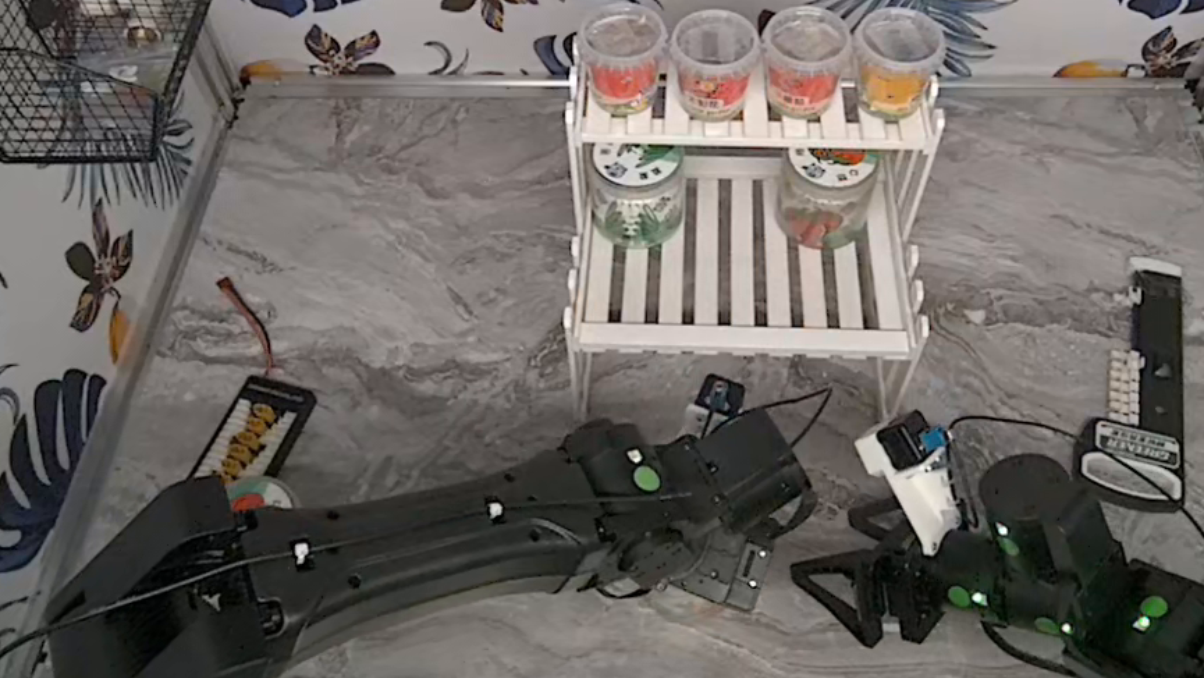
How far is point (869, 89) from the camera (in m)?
0.820
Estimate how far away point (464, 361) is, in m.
1.014
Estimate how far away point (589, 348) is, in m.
0.866
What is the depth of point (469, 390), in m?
0.994
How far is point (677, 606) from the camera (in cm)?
86.7
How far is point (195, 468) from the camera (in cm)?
91.7
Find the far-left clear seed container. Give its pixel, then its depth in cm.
(621, 49), 79.5 cm
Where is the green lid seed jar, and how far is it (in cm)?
(638, 187), 87.2 cm
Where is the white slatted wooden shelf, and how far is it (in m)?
(730, 283), 0.913 m
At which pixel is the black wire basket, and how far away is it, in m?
(53, 13), 0.946 m
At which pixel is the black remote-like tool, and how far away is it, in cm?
(1137, 453), 93.4 cm
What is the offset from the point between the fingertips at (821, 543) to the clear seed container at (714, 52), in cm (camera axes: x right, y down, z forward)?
-8.4, -38.0, -1.8
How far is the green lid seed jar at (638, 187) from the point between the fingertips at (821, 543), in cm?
32.0
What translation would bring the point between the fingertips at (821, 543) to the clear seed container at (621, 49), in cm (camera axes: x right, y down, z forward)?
-15.5, -38.3, -1.4
